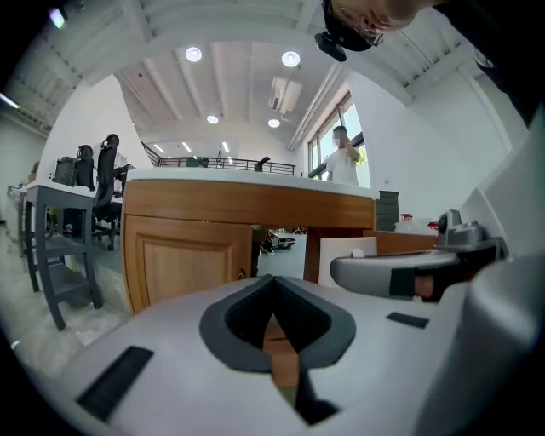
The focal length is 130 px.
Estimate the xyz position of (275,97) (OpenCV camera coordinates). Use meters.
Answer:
(0.113, -4.079, 3.491)

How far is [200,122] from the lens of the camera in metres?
5.397

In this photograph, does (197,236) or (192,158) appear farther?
(192,158)

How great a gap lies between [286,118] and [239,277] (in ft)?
21.575

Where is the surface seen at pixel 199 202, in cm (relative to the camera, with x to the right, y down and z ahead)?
(-12.5, -2.4, 20.4)

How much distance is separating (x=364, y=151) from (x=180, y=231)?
3.991 m

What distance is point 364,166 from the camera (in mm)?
2806

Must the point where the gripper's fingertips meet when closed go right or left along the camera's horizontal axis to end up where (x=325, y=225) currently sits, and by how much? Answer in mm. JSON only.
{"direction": "right", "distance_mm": 95}

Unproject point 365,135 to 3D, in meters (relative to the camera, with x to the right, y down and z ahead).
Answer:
(2.026, -1.738, 2.152)

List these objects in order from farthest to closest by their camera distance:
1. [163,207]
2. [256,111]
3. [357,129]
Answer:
[256,111]
[357,129]
[163,207]

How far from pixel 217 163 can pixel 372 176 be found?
6496 millimetres

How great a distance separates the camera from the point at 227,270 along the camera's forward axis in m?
0.208

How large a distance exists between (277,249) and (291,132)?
6.606 metres

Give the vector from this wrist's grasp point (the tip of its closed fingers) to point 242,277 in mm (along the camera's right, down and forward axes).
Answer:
(-60, 53, 97)

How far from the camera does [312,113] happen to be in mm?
4128

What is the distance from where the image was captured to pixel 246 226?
0.215 metres

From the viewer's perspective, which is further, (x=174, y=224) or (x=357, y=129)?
(x=357, y=129)

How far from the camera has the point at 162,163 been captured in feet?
17.301

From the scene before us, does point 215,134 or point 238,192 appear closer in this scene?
point 238,192

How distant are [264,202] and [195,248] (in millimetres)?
146

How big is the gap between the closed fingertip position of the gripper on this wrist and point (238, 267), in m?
0.123

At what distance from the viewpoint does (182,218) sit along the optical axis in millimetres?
198

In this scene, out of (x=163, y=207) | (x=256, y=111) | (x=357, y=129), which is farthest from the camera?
(x=256, y=111)

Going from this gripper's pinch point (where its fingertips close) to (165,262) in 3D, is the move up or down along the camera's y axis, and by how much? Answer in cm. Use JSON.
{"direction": "down", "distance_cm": 3.4}

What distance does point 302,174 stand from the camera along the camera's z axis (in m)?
5.741

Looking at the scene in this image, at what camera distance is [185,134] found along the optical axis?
17.583 feet

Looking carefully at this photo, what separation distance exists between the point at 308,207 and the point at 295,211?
27 millimetres
